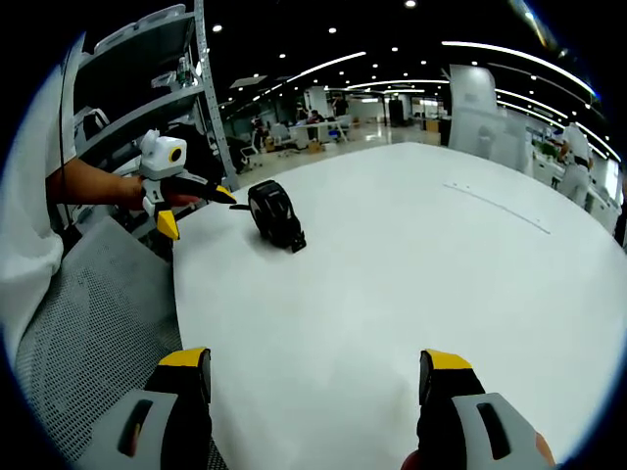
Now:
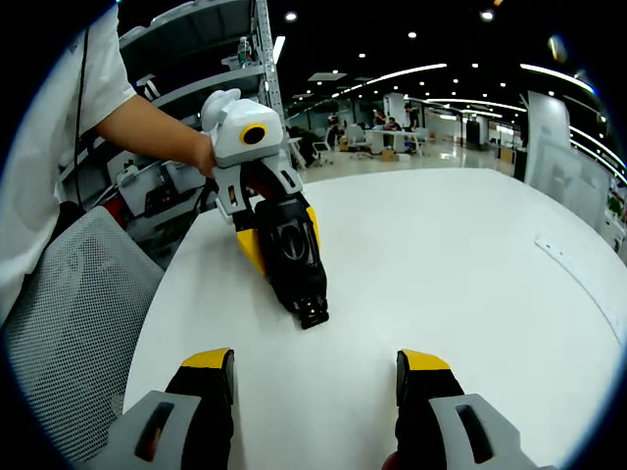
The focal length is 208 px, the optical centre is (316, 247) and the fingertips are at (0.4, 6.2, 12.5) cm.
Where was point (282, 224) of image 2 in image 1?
[268, 196]
